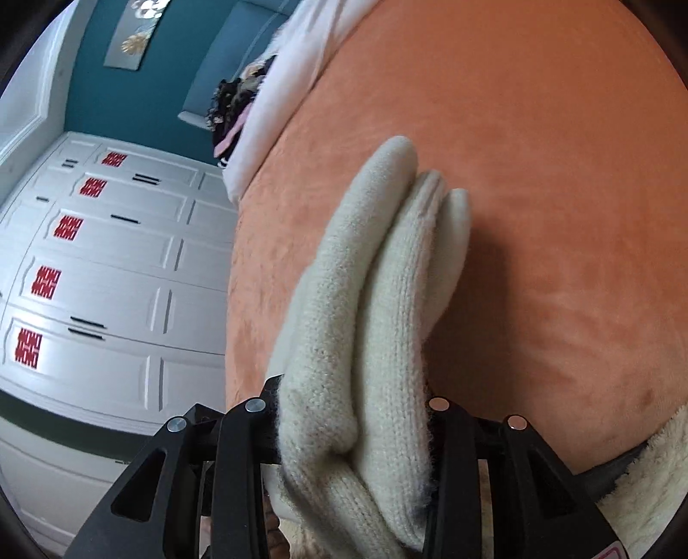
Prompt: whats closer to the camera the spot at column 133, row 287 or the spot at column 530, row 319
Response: Looks like the spot at column 530, row 319.

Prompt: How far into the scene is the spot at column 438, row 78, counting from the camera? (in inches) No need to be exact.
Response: 9 inches or so.

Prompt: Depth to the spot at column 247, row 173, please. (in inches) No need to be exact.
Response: About 38 inches from the camera.

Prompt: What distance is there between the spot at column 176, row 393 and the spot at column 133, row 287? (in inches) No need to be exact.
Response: It comes to 25 inches.

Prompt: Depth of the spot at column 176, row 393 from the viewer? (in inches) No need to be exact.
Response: The depth is 40 inches.

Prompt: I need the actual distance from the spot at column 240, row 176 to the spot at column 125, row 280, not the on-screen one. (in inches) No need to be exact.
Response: Around 35 inches.

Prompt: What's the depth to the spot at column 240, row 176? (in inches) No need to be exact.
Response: Close to 38 inches.

